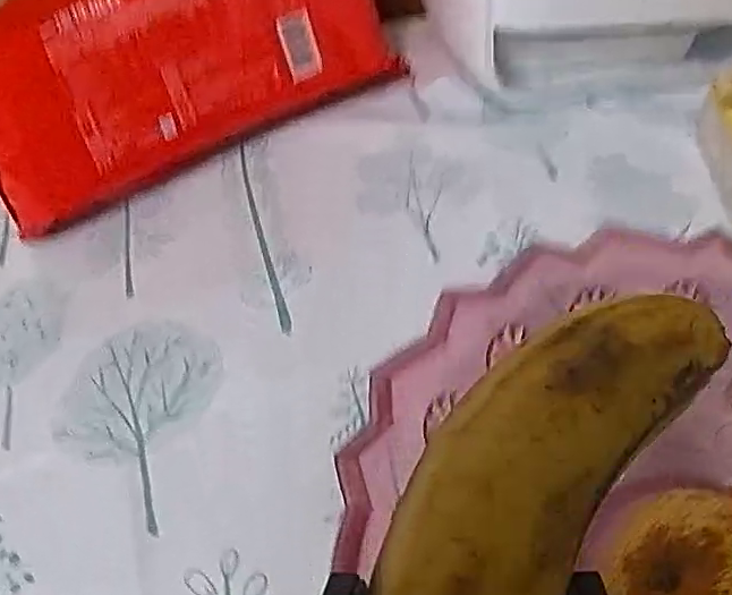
What is the distance between the camera and the spot at pixel (229,500)? Use cm. Roughly is fine. Tell me briefly.
Seen from the camera, the spot at pixel (229,500) lies at a depth of 30 centimeters.
Is the camera closer to the yellow-brown fruit at (696,592) than to the red package at (163,70)?
Yes.
how about the spot at pixel (677,321), is it farther than 6 centimeters from the camera
Yes.
Tell me how far into the scene the spot at pixel (199,185) sits, measured from the camera. Use cm. Roughly is fine. Tell me briefly.
The camera sees the spot at pixel (199,185) at a depth of 46 centimeters.
